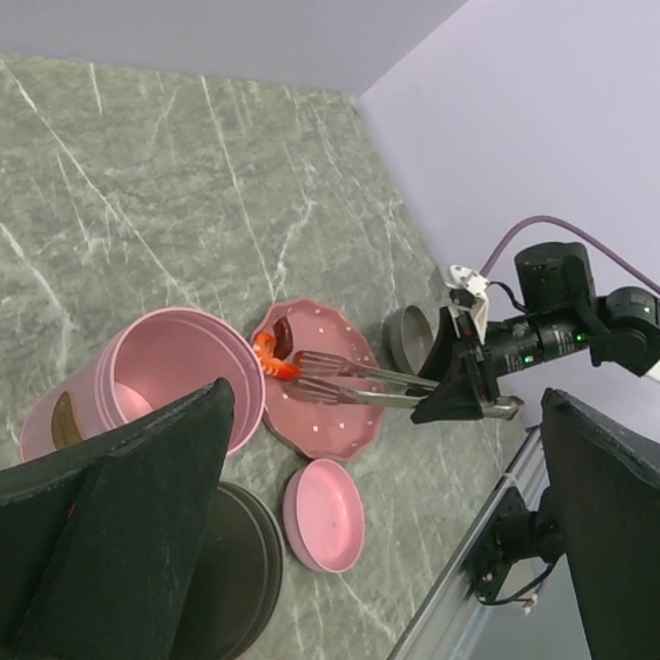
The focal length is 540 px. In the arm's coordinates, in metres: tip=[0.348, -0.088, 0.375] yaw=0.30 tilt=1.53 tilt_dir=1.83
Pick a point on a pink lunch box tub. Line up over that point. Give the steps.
Pink lunch box tub: pixel (161, 378)
Where the gripper would land: (2, 580)
Error right in the picture: about 0.038 m
Error up in the picture: about 0.151 m
Picture right, in the arm's axes = (cos(yaw), sin(yaw)) = (cos(0.30), sin(0.30)) = (0.955, 0.296)
Picture up, in the arm's axes = (-sin(yaw), cos(yaw)) = (-0.296, 0.955)
Move = error right * picture right + error up * picture up = 0.038 * (0.955, 0.296) + 0.151 * (-0.296, 0.955) = (-0.008, 0.155) m
Goal = tip + move = (0.348, -0.088) + (-0.008, 0.155) = (0.340, 0.067) m
Distance to move = sqrt((-0.008)^2 + 0.155^2) = 0.155 m
Lined up to begin with (within 0.02 m)? 0.155 >= 0.02, so no
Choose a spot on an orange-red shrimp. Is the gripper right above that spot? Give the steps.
Orange-red shrimp: pixel (274, 360)
Where the gripper would land: (2, 580)
Error right in the picture: about 0.152 m
Error up in the picture: about 0.238 m
Picture right, in the arm's axes = (cos(yaw), sin(yaw)) = (cos(0.30), sin(0.30)) = (0.955, 0.296)
Picture up, in the arm's axes = (-sin(yaw), cos(yaw)) = (-0.296, 0.955)
Move = error right * picture right + error up * picture up = 0.152 * (0.955, 0.296) + 0.238 * (-0.296, 0.955) = (0.075, 0.272) m
Goal = tip + move = (0.348, -0.088) + (0.075, 0.272) = (0.423, 0.184) m
Distance to move = sqrt(0.075^2 + 0.272^2) = 0.282 m
Lined up (within 0.02 m)? 0.282 >= 0.02, so no
